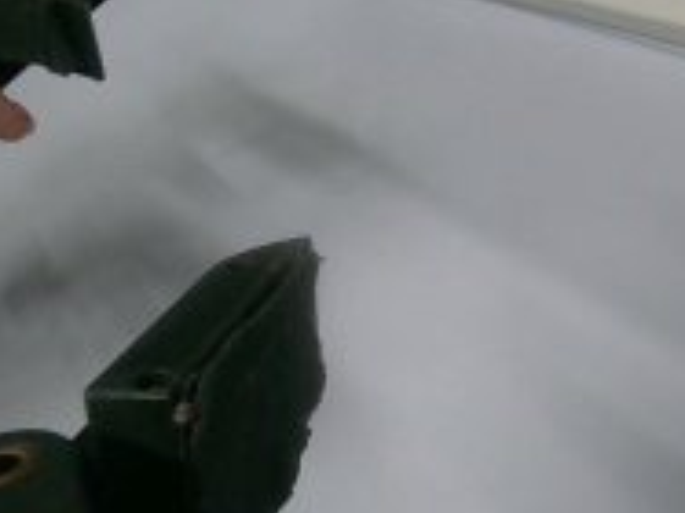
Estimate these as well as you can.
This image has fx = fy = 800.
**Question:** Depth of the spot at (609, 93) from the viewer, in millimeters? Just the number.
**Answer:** 246

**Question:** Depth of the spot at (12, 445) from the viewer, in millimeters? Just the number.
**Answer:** 74

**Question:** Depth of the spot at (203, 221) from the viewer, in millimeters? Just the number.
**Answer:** 333

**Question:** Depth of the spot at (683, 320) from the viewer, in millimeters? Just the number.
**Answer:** 186

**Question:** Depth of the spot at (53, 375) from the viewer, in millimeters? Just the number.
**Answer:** 326

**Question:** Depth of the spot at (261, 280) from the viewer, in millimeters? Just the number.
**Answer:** 89

